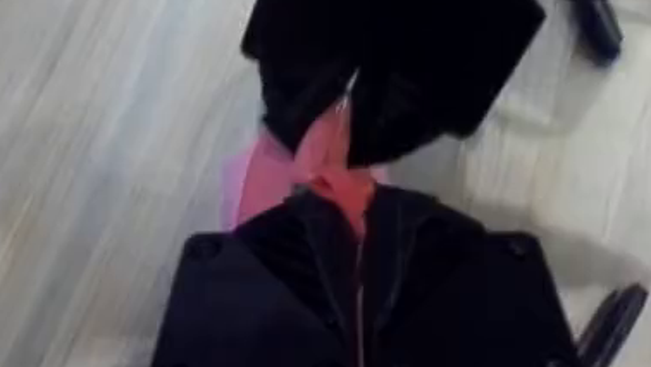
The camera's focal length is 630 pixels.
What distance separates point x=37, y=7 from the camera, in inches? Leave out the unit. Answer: 12.8
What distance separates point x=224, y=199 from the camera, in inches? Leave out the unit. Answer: 12.2
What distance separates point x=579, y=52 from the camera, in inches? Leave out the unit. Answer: 13.3
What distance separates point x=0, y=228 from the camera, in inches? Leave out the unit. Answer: 12.0
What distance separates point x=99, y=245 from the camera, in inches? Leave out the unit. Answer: 12.0
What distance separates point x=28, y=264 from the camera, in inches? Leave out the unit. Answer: 11.9
